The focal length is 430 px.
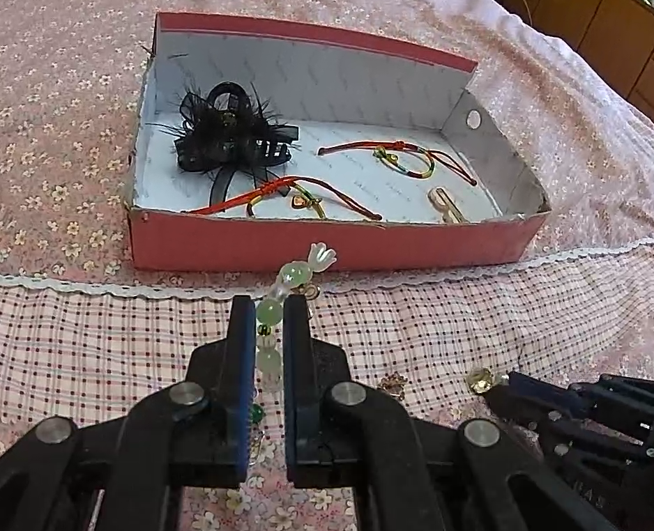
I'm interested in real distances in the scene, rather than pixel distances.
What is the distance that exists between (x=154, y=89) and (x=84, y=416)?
0.773 feet

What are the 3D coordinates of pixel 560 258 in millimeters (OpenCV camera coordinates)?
(199, 1, 327)

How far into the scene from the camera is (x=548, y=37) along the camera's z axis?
859 millimetres

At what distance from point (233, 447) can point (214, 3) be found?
556 mm

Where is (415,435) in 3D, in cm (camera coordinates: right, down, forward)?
(1.7, 3.1, 7.3)

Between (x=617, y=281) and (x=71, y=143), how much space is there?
18.80 inches

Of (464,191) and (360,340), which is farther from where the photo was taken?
(464,191)

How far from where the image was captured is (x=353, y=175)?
31.9 centimetres

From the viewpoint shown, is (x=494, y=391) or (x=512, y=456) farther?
(x=494, y=391)

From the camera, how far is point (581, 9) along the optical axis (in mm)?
1539

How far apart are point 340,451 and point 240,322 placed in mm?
46

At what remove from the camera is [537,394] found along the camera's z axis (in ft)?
0.73

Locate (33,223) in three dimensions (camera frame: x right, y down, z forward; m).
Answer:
(-0.173, -0.020, 0.212)

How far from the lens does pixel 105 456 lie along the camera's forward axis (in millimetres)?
66

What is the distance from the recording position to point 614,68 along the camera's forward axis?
1.46 meters

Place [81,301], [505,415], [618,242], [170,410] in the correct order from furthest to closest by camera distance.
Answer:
[618,242] → [505,415] → [81,301] → [170,410]

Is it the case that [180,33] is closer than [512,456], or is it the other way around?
[512,456]

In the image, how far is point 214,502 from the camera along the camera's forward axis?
0.536ft

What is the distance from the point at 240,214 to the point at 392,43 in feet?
0.61

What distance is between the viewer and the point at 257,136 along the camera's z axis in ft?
0.90

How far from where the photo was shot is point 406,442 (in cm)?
7.1

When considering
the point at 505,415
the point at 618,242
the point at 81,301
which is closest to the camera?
the point at 81,301

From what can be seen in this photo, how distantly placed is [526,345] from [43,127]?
37.6 centimetres
